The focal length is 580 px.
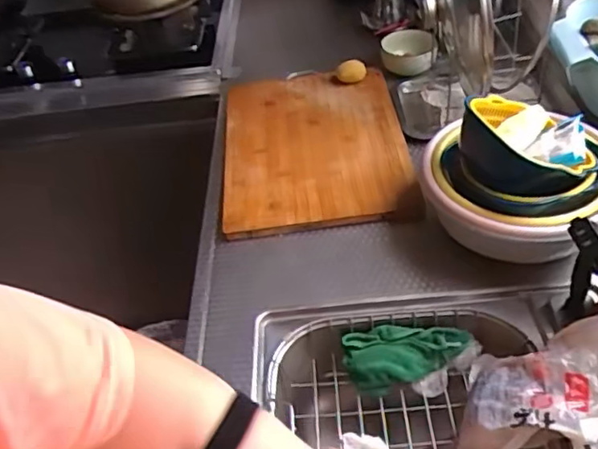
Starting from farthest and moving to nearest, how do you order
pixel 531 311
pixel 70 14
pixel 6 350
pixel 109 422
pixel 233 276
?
pixel 70 14, pixel 233 276, pixel 531 311, pixel 109 422, pixel 6 350

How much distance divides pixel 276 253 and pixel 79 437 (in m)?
0.52

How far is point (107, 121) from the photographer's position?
1290mm

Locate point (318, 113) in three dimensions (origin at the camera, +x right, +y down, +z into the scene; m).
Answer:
(0.035, -0.198, 1.044)

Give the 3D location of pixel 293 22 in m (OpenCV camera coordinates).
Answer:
(-0.014, -0.538, 1.556)

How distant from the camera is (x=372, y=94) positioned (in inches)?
42.67

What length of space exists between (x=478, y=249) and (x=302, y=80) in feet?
1.80

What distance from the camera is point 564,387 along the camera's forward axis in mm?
608

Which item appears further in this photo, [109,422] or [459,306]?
[459,306]

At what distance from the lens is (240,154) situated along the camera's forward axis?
1.00 m

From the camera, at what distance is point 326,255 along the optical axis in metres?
0.84

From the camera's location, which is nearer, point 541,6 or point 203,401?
point 203,401

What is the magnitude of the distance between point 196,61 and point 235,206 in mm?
543

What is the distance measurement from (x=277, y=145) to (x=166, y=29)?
58.1 cm

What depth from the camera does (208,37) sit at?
1515 millimetres

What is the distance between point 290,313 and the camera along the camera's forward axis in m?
0.76

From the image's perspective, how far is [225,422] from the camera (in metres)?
0.38

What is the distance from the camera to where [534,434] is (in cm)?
58.2

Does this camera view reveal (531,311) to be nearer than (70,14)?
Yes

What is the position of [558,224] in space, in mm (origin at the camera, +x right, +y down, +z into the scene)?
(300, 0, 675)

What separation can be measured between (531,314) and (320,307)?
26.3 centimetres

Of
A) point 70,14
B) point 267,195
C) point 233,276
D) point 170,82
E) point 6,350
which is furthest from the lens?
point 70,14

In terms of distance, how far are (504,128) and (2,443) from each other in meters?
0.68
